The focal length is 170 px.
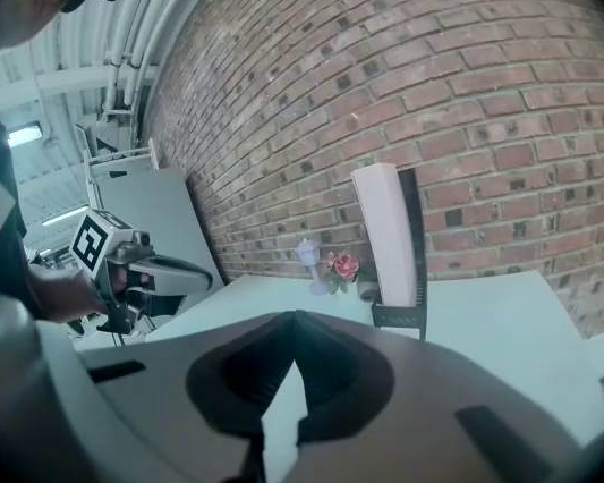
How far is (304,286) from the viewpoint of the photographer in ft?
2.105

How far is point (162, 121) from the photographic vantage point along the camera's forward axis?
0.960m

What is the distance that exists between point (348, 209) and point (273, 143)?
33.8 cm

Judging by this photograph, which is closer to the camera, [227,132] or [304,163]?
[304,163]

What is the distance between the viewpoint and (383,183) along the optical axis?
0.190 meters

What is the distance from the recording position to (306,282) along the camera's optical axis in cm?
66.0

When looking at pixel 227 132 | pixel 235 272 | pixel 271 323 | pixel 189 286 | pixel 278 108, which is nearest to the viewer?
pixel 271 323

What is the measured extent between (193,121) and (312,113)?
77.8 centimetres

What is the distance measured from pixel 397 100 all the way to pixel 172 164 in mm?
1476

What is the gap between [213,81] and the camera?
542 millimetres

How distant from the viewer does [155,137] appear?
113.9cm

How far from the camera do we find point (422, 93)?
260 millimetres

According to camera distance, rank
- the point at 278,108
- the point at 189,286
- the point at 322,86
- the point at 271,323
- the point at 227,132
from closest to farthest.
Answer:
1. the point at 271,323
2. the point at 189,286
3. the point at 322,86
4. the point at 278,108
5. the point at 227,132

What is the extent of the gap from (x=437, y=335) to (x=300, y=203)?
512 mm

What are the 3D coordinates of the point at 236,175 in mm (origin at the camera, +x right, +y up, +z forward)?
(-290, 291, 689)

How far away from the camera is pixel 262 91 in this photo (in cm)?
45.8

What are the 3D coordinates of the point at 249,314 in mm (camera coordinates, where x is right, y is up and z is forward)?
(-182, -260, 568)

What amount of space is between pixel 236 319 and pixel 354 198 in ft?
1.821

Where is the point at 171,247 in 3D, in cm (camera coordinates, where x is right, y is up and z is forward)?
(-71.9, -4.4, 80.6)

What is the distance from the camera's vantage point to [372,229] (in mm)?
220

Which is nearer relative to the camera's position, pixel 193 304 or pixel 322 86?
pixel 322 86

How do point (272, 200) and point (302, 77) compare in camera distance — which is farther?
point (272, 200)

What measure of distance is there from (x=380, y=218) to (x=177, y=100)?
54.61 inches
